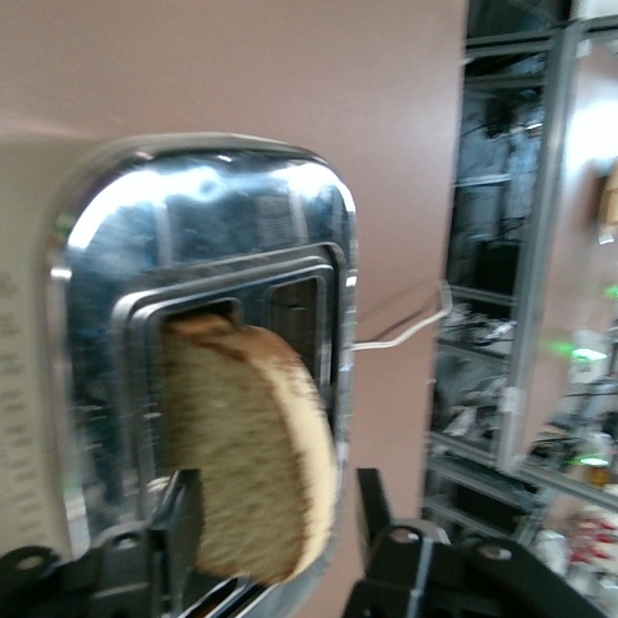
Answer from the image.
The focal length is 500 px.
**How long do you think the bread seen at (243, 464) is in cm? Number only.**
10.1

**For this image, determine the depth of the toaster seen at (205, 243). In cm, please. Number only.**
16.7

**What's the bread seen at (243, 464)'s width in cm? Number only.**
6.0

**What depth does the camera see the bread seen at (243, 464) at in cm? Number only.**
17.3

